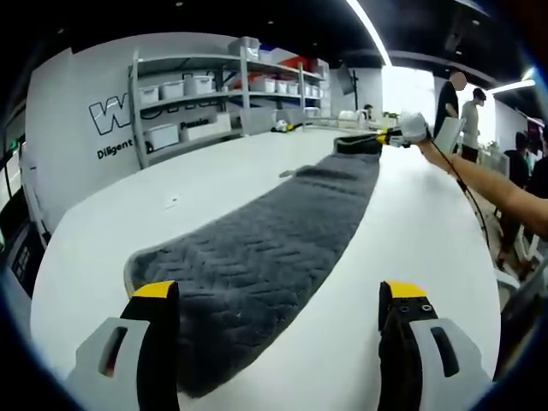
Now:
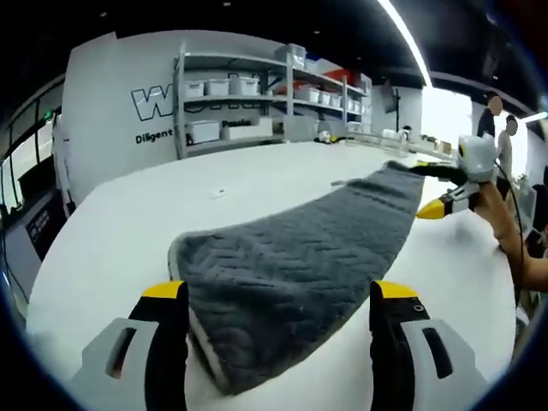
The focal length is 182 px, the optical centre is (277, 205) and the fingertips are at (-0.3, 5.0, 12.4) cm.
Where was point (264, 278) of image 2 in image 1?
[205, 288]
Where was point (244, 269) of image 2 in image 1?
[188, 280]
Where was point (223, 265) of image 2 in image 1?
[171, 279]
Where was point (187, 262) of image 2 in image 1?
[140, 280]
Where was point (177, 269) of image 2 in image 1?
[133, 287]
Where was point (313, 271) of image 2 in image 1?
[254, 274]
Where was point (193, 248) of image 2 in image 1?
[144, 265]
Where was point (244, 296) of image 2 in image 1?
[187, 307]
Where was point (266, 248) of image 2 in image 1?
[209, 256]
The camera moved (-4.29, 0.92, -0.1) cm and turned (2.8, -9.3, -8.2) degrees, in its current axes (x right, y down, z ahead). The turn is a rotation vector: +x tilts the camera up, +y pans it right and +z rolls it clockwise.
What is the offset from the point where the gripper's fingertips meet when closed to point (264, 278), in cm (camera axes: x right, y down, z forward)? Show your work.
Same point in image 1: (205, 288)
Lens distortion: too large to triangulate
Depth by eye ~ 16.2 cm
Right of the camera ~ -1.3 cm
Down from the camera ~ 6.9 cm
From the fingertips = (right, down, depth) - fingertips = (-1.3, 6.9, 16.2) - (-0.3, 5.0, 12.4) = (-1.0, 1.9, 3.8) cm
Between the fingers? no
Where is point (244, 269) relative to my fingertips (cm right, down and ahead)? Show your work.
Same point in image 1: (188, 280)
Lens distortion: too large to triangulate
Depth by eye ~ 17.3 cm
Right of the camera ~ -3.4 cm
Down from the camera ~ 6.4 cm
From the fingertips = (right, down, depth) - fingertips = (-3.4, 6.4, 17.3) - (-0.3, 5.0, 12.4) = (-3.1, 1.4, 4.9) cm
Between the fingers? no
